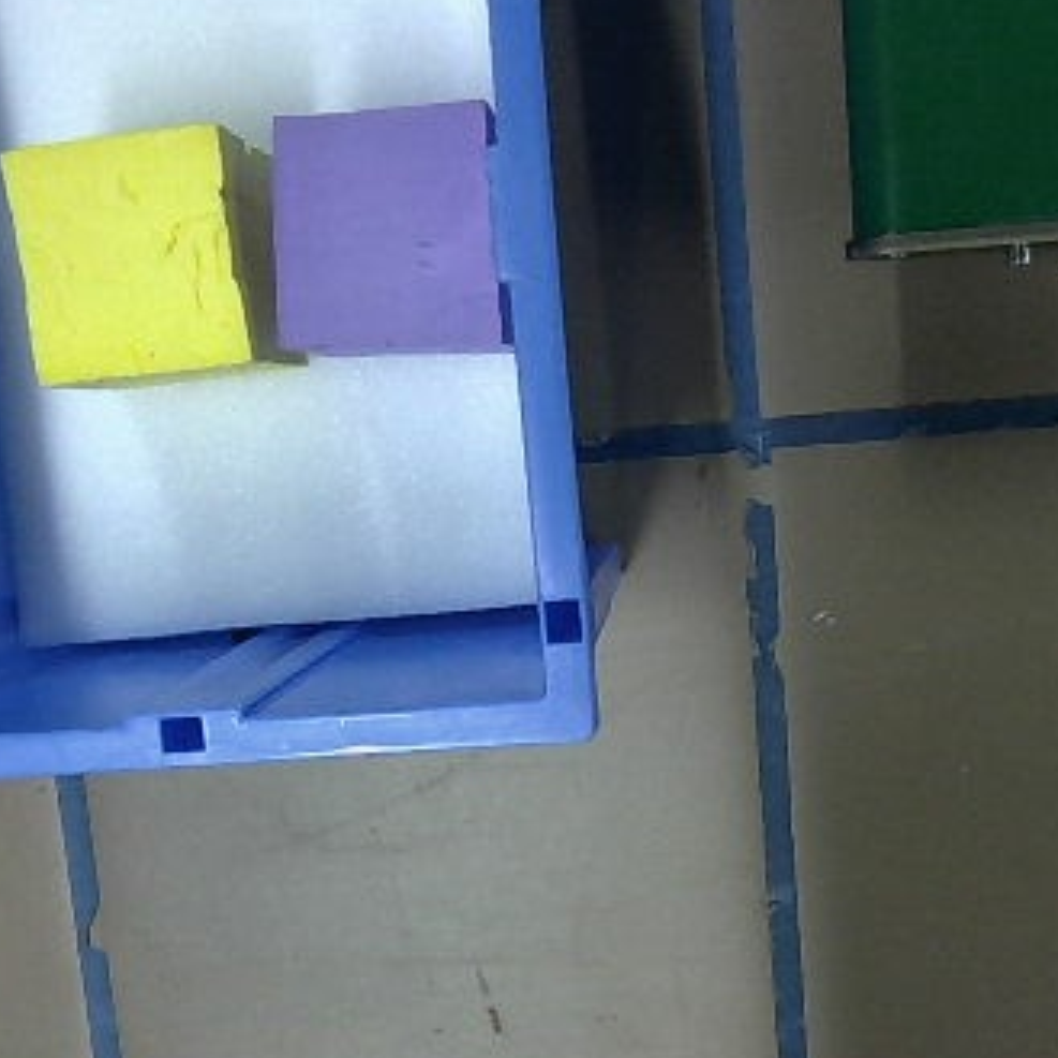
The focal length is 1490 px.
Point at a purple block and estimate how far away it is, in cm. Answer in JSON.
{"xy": [384, 233], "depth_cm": 38.2}
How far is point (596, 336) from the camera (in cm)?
47.4
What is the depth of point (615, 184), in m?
0.466
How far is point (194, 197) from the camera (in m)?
0.384
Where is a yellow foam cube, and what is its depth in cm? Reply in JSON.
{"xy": [143, 226], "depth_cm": 38.6}
